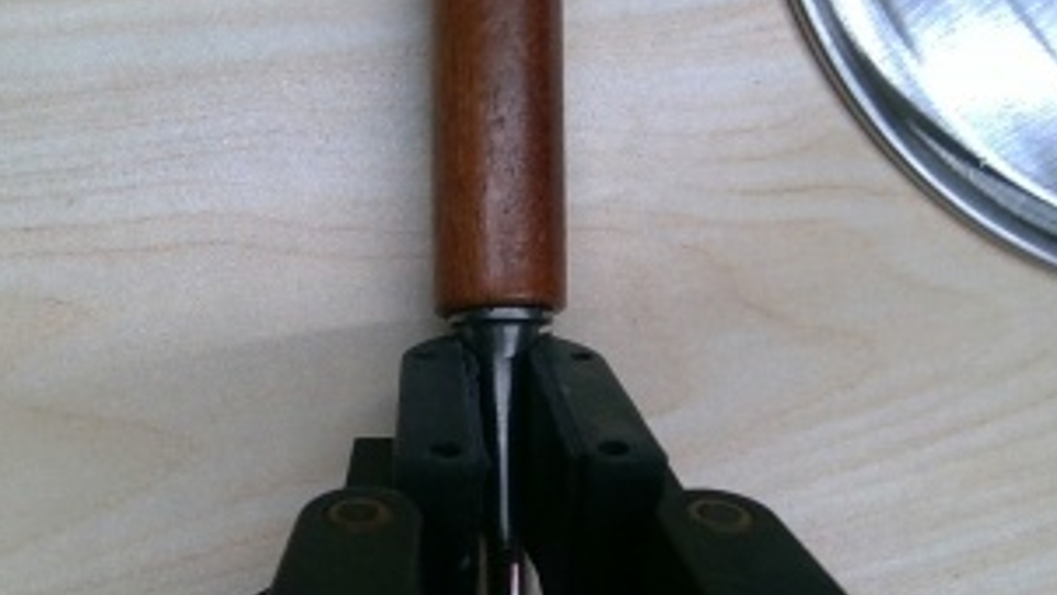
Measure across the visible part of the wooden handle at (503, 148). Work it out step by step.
True span ~ 1.5 cm
Edges: (435, 148), (561, 148)
Apparent span = 561 - 435 = 126 px
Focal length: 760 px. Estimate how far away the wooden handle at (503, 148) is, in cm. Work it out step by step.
Depth = focal length * true span / apparent span = 760 * 1.5 / 126 = 9.0 cm
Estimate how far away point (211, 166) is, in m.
0.111
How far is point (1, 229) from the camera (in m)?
0.108
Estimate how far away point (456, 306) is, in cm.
9.3
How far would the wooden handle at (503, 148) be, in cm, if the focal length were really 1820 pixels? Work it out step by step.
Depth = focal length * true span / apparent span = 1820 * 1.5 / 126 = 21.7 cm
